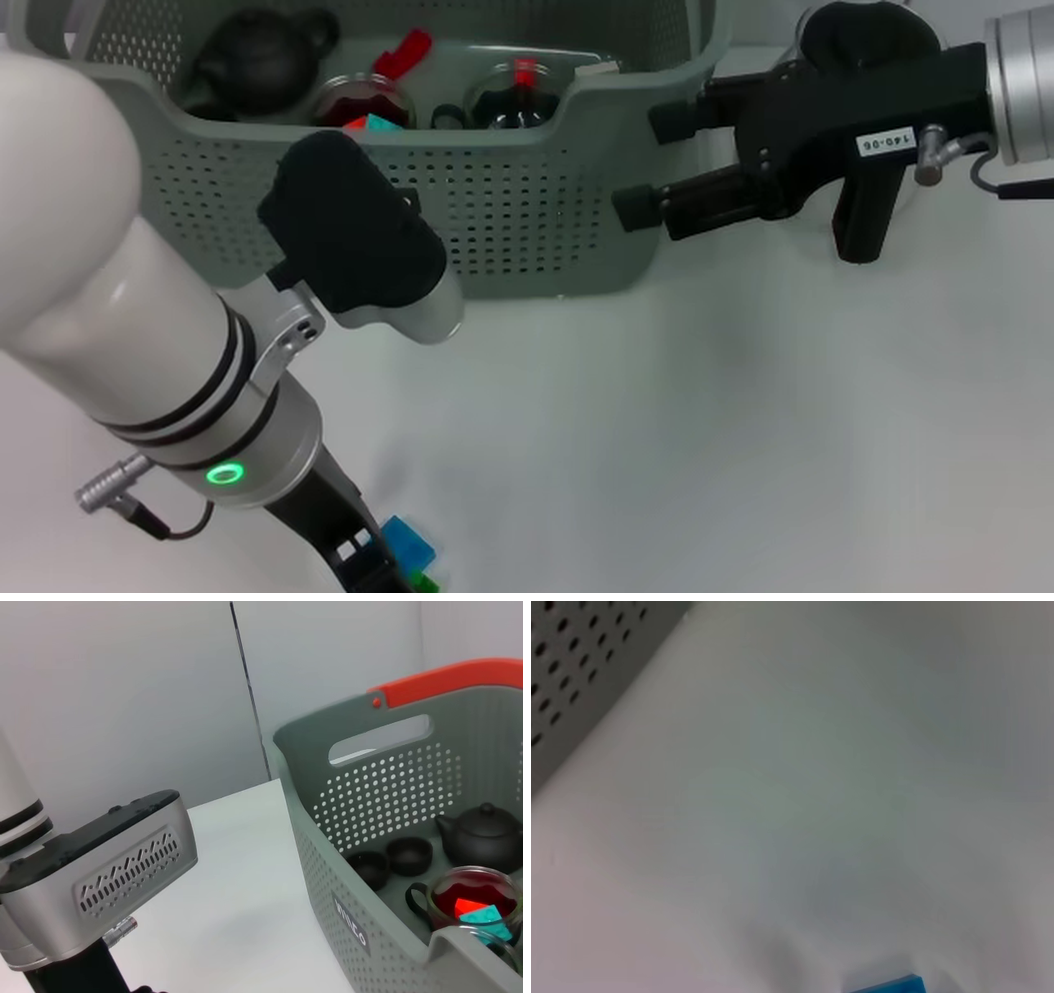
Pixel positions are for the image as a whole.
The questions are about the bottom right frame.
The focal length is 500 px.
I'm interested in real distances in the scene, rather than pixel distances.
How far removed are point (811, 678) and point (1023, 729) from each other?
102 mm

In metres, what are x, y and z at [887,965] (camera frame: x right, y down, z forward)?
(0.041, 0.068, 0.204)

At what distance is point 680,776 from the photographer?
0.215m

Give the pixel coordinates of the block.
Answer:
[891,985]

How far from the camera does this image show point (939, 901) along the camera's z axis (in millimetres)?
212

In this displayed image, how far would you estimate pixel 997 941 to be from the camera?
8.29 inches

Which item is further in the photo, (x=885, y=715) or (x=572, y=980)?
(x=885, y=715)

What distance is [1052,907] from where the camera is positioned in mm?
216

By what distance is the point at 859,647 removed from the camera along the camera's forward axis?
0.238 m

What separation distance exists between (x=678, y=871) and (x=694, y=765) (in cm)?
4.6

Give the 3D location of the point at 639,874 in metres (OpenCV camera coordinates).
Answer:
(-0.060, 0.031, 0.204)

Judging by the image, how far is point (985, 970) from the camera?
0.207 m

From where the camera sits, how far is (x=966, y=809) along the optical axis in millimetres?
223

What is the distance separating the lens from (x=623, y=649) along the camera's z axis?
7.48 inches

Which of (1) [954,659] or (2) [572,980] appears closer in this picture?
(2) [572,980]

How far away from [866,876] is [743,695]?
3.83 inches

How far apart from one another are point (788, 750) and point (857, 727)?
0.034m
